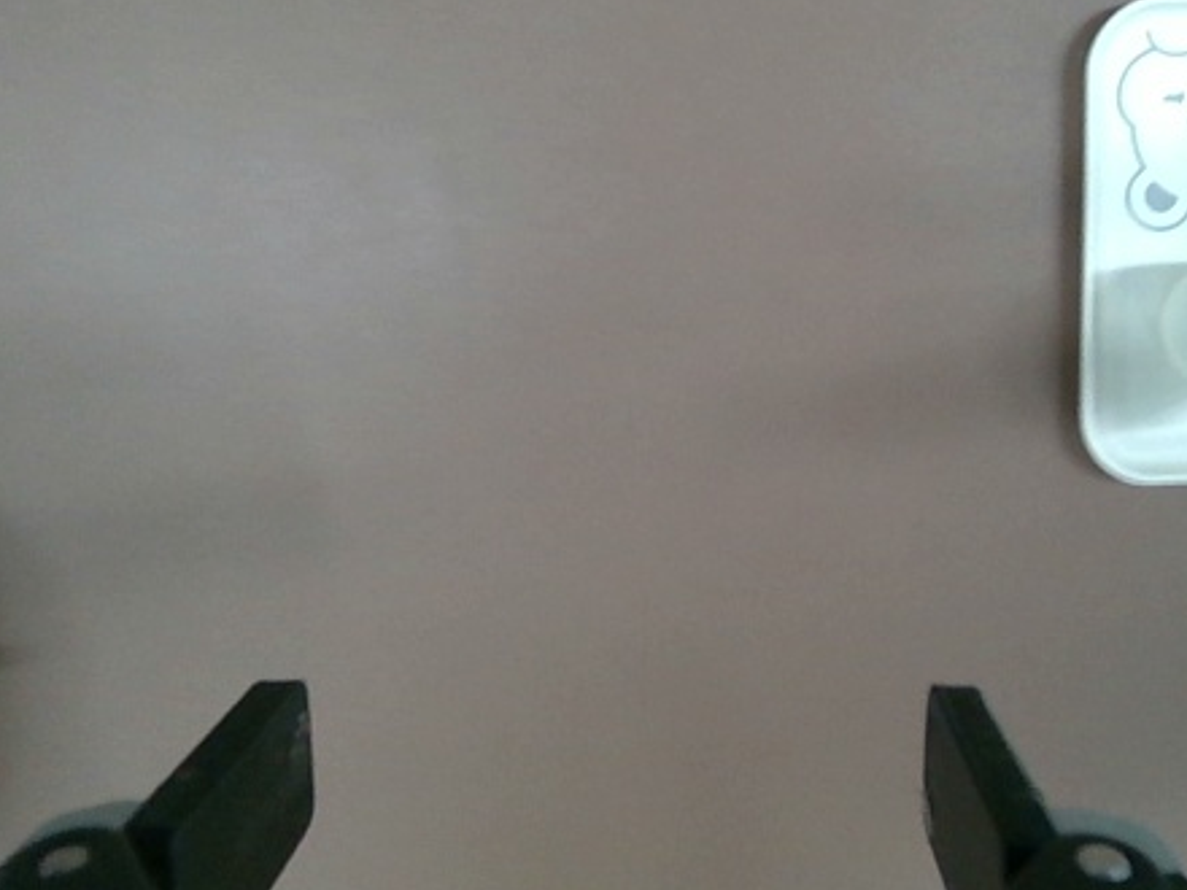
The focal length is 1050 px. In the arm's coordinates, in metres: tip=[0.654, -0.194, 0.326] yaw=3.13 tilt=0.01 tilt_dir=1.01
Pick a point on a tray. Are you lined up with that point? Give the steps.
Tray: at (1110, 335)
Spot straight below the gripper: (666, 410)
Offset right in the picture ~ 0.209 m
Offset up in the picture ~ 0.031 m
Picture right, in the arm's axes = (cos(yaw), sin(yaw)) = (cos(3.13), sin(3.13)) = (-1.000, 0.012)
Picture up, in the arm's axes = (-sin(yaw), cos(yaw)) = (-0.012, -1.000)
Move = offset right * picture right + offset up * picture up = 0.209 * (-1.000, 0.012) + 0.031 * (-0.012, -1.000) = (-0.209, -0.028) m
Target = tip + move = (0.654, -0.194) + (-0.209, -0.028) = (0.445, -0.222) m
Distance to move = sqrt((-0.209)**2 + (-0.028)**2) = 0.211 m
Lined up (within 0.02 m)? 0.211 >= 0.02, so no
